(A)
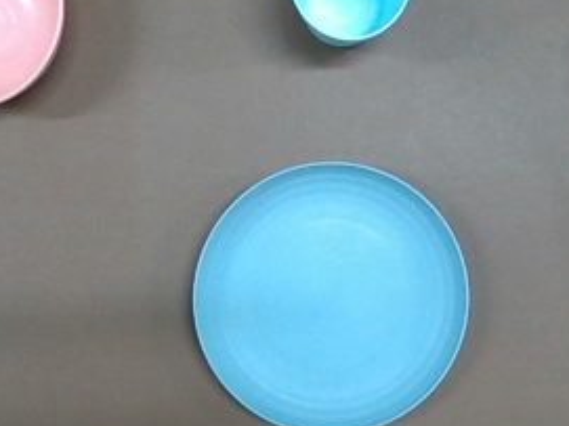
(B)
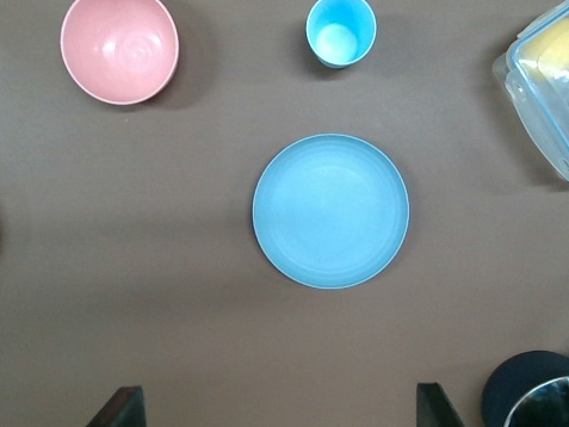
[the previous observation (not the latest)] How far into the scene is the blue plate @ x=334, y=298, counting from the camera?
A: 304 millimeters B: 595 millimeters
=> B
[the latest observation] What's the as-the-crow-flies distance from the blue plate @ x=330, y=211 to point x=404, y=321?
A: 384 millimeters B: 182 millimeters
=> B
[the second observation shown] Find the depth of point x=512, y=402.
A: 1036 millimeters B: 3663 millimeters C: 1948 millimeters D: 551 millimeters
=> D
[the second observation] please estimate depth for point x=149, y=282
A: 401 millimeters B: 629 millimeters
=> B
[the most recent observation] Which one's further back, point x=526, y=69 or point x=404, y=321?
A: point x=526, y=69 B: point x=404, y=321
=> B
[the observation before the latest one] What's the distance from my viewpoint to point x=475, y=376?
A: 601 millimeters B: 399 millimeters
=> A
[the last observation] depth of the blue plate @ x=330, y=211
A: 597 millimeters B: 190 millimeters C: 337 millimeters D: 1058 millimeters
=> A
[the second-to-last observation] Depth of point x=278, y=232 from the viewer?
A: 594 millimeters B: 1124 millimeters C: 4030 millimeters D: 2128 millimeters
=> A
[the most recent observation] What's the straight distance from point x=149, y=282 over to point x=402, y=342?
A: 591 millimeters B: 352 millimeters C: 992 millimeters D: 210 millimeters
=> B
